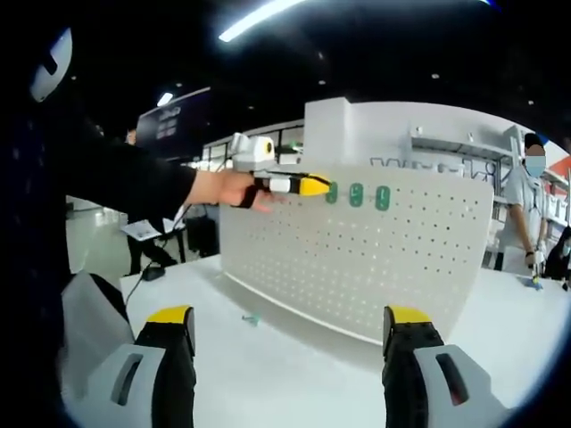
How far back from the lens is the white pegboard at <357, 259>, in cm? Just the number. -> 34.8
whether the white table at <277, 374> is farther from the viewer than point <335, 122>
Reply YES or NO. -> NO
At what distance from the camera does point <189, 283> appear, in cm? Just the number. -> 53.4
what depth is point <140, 303> at
Give it in cm. Just the number. -> 37.0
From where this photo was taken, how far away is point <377, 349>, in cm? Just the number. -> 30.7
What distance is point <318, 347> from the camera at, in cm? Just the number. -> 33.4
